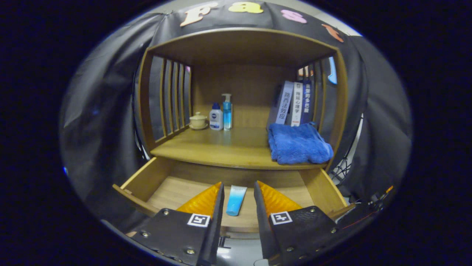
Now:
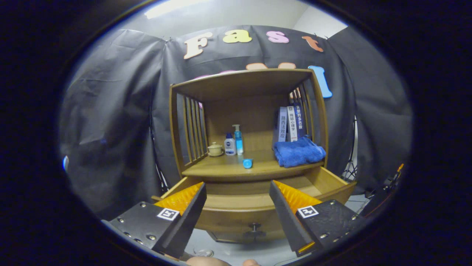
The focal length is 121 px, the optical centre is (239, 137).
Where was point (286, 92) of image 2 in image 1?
[295, 67]
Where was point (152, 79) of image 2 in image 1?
[140, 47]
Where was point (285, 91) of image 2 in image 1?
[294, 65]
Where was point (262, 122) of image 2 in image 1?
[259, 95]
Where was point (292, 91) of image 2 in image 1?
[304, 68]
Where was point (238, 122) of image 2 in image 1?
[230, 92]
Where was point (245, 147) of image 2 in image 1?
[233, 122]
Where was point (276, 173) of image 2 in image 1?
[265, 167]
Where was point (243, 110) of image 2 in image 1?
[238, 78]
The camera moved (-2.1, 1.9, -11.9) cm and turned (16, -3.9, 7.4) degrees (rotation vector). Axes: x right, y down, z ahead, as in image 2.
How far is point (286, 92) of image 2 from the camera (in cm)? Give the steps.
Match in image 1: (295, 67)
Lens distortion: too large to triangulate
Depth ≈ 65.1 cm
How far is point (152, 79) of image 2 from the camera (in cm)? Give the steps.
Match in image 1: (140, 47)
Lens distortion: too large to triangulate
Depth ≈ 65.2 cm
